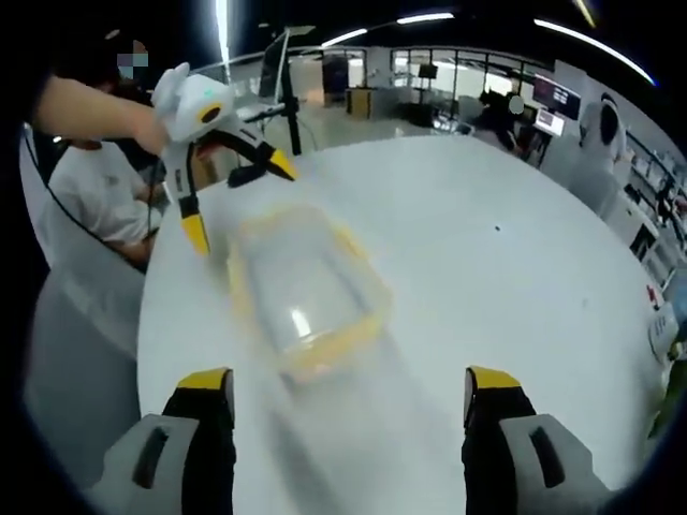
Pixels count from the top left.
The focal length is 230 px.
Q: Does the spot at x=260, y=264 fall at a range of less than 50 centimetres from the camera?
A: Yes.
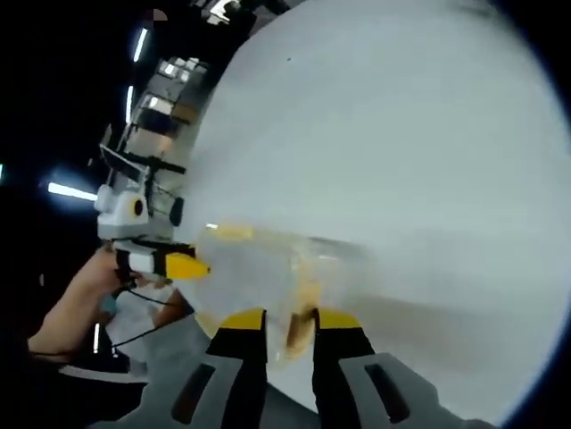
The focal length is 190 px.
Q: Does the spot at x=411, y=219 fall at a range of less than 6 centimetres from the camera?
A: No.
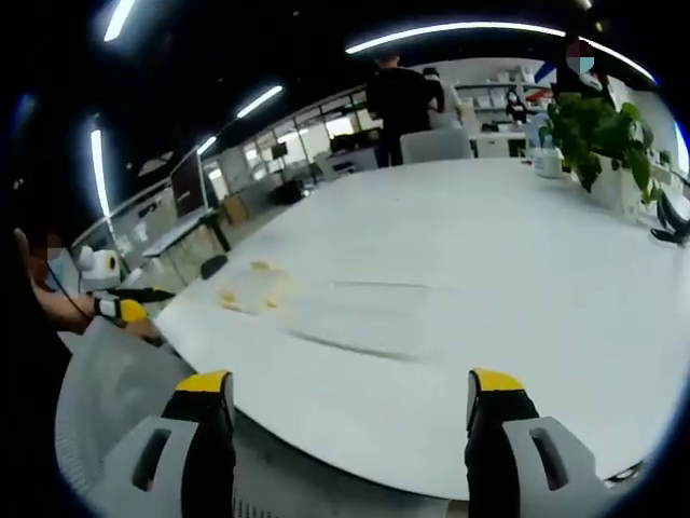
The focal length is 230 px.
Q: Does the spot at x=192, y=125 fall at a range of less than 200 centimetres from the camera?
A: No.
